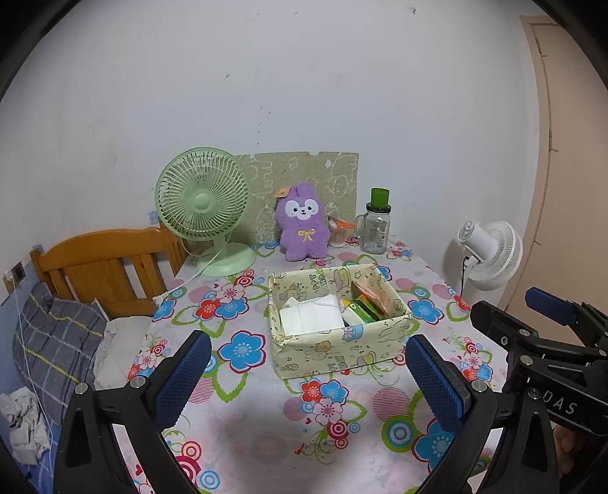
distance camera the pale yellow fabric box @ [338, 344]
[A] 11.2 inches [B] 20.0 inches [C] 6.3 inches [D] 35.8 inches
[A]
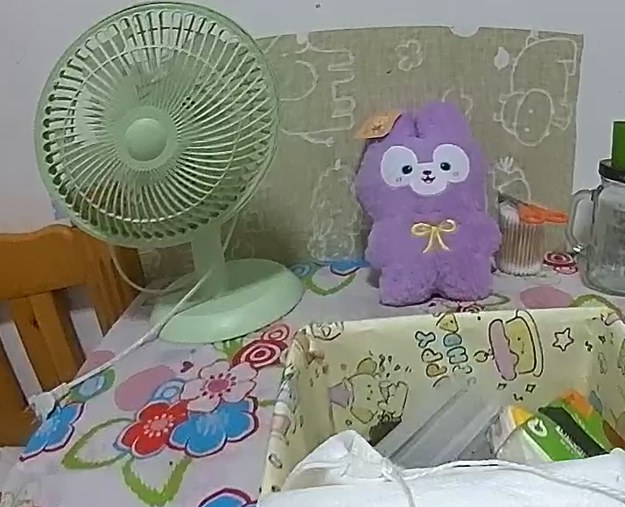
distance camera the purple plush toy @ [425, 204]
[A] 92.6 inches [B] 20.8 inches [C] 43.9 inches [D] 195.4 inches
[B]
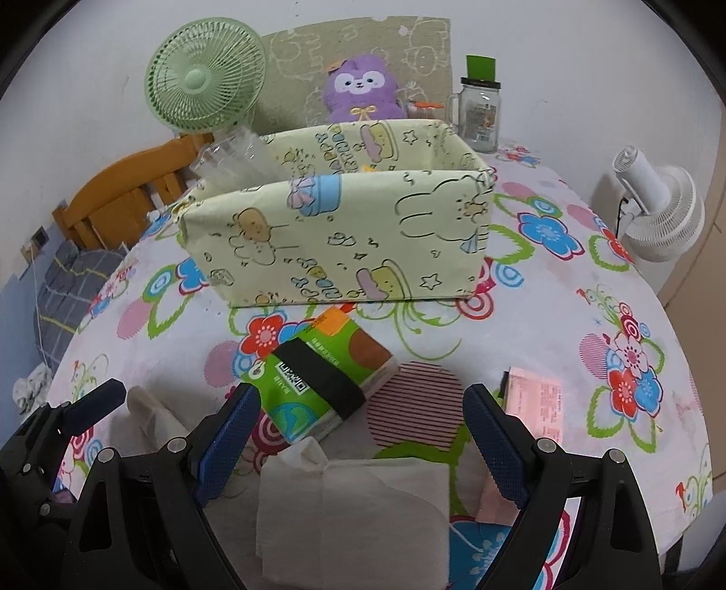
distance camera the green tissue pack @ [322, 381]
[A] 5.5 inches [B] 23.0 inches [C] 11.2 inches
[A]
